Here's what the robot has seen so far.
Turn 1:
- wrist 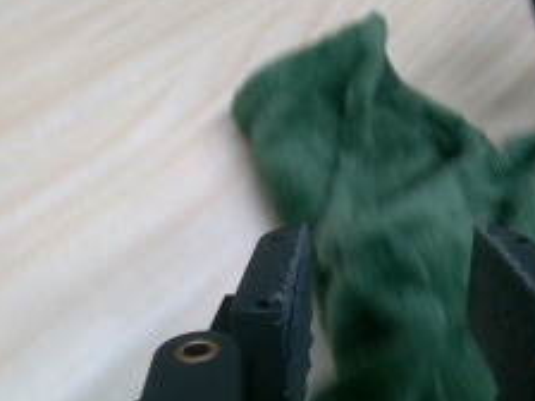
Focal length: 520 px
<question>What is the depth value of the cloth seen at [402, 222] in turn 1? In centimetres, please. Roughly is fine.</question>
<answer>17 cm</answer>
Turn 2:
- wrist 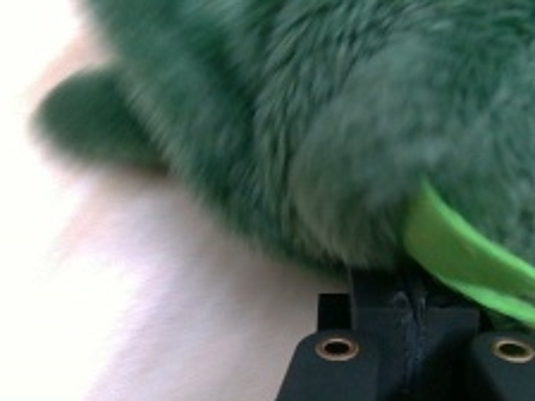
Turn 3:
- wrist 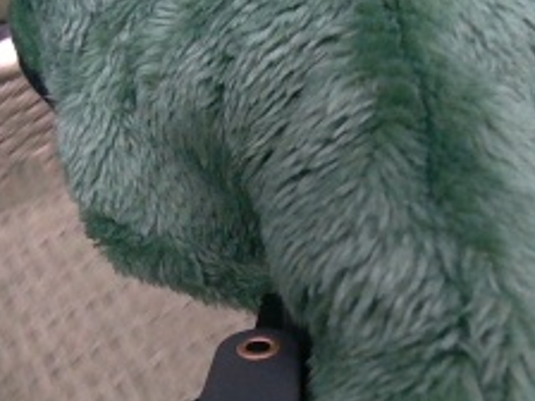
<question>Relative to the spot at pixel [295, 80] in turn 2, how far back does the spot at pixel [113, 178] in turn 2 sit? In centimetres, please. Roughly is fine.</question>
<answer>5 cm</answer>
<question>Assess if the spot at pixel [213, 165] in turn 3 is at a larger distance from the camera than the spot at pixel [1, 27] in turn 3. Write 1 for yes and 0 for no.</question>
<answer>0</answer>
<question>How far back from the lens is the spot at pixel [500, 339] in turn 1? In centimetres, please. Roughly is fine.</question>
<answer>8 cm</answer>
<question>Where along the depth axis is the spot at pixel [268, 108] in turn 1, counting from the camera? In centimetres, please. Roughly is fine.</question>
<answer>22 cm</answer>
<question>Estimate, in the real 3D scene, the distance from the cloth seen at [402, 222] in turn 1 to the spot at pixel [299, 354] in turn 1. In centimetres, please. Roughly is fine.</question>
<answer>9 cm</answer>
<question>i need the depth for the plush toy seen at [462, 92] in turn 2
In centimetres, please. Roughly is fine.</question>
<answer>7 cm</answer>
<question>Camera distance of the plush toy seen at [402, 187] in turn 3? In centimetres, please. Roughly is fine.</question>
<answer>7 cm</answer>
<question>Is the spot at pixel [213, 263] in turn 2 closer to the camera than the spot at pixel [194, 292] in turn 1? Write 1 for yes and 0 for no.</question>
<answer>1</answer>
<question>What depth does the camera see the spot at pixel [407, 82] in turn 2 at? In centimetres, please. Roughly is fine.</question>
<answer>7 cm</answer>
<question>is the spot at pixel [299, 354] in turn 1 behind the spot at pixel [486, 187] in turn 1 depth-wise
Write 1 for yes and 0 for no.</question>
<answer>0</answer>
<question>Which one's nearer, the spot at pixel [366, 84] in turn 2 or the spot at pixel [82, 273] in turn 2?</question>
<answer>the spot at pixel [366, 84] in turn 2</answer>
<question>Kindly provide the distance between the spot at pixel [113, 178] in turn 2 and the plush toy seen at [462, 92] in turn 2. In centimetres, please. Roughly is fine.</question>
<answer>9 cm</answer>
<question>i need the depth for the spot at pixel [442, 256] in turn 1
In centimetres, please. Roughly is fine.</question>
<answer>16 cm</answer>
